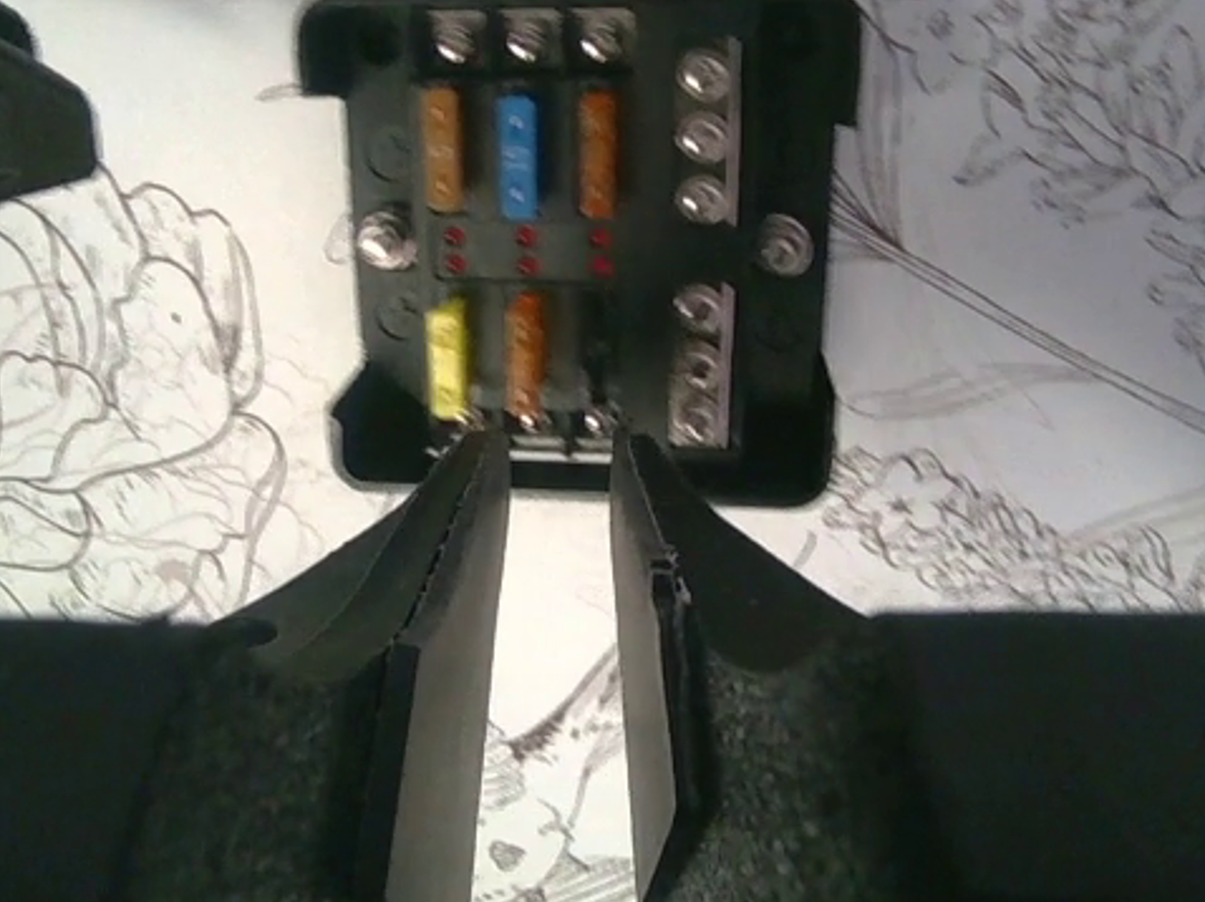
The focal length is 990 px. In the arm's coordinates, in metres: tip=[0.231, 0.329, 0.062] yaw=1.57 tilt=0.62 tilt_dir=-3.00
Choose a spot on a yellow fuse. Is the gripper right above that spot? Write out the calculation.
Yellow fuse: at (444, 323)
Where the gripper would land: (555, 400)
Error right in the picture ≈ -0.018 m
Error up in the picture ≈ 0.015 m
Picture right, in the arm's axes = (cos(yaw), sin(yaw)) = (cos(1.57), sin(1.57)) = (0.001, 1.000)
Picture up, in the arm's axes = (-sin(yaw), cos(yaw)) = (-1.000, 0.001)
Move = error right * picture right + error up * picture up = -0.018 * (0.001, 1.000) + 0.015 * (-1.000, 0.001) = (-0.015, -0.018) m
Goal = tip + move = (0.231, 0.329) + (-0.015, -0.018) = (0.216, 0.311) m
Distance to move = sqrt((-0.015)^2 + (-0.018)^2) = 0.023 m
Lined up (within 0.02 m)? 0.023 >= 0.02, so no
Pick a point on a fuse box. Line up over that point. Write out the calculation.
Fuse box: at (591, 180)
Where the gripper would land: (555, 400)
Error right in the picture ≈ 0.007 m
Error up in the picture ≈ 0.039 m
Picture right, in the arm's axes = (cos(yaw), sin(yaw)) = (cos(1.57), sin(1.57)) = (0.001, 1.000)
Picture up, in the arm's axes = (-sin(yaw), cos(yaw)) = (-1.000, 0.001)
Move = error right * picture right + error up * picture up = 0.007 * (0.001, 1.000) + 0.039 * (-1.000, 0.001) = (-0.039, 0.007) m
Goal = tip + move = (0.231, 0.329) + (-0.039, 0.007) = (0.192, 0.336) m
Distance to move = sqrt((-0.039)^2 + 0.007^2) = 0.040 m
Lined up already (within 0.02 m)? 0.040 >= 0.02, so no
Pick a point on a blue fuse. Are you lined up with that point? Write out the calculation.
Blue fuse: at (518, 109)
Where the gripper would land: (555, 400)
Error right in the picture ≈ -0.005 m
Error up in the picture ≈ 0.050 m
Picture right, in the arm's axes = (cos(yaw), sin(yaw)) = (cos(1.57), sin(1.57)) = (0.001, 1.000)
Picture up, in the arm's axes = (-sin(yaw), cos(yaw)) = (-1.000, 0.001)
Move = error right * picture right + error up * picture up = -0.005 * (0.001, 1.000) + 0.050 * (-1.000, 0.001) = (-0.050, -0.005) m
Goal = tip + move = (0.231, 0.329) + (-0.050, -0.005) = (0.181, 0.324) m
Distance to move = sqrt((-0.050)^2 + (-0.005)^2) = 0.050 m
Lined up (within 0.02 m)? 0.050 >= 0.02, so no
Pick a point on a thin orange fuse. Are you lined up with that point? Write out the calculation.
Thin orange fuse: at (601, 109)
Where the gripper would land: (555, 400)
Error right in the picture ≈ 0.008 m
Error up in the picture ≈ 0.050 m
Picture right, in the arm's axes = (cos(yaw), sin(yaw)) = (cos(1.57), sin(1.57)) = (0.001, 1.000)
Picture up, in the arm's axes = (-sin(yaw), cos(yaw)) = (-1.000, 0.001)
Move = error right * picture right + error up * picture up = 0.008 * (0.001, 1.000) + 0.050 * (-1.000, 0.001) = (-0.050, 0.008) m
Goal = tip + move = (0.231, 0.329) + (-0.050, 0.008) = (0.181, 0.337) m
Distance to move = sqrt((-0.050)^2 + 0.008^2) = 0.051 m
Lined up (within 0.02 m)? 0.051 >= 0.02, so no
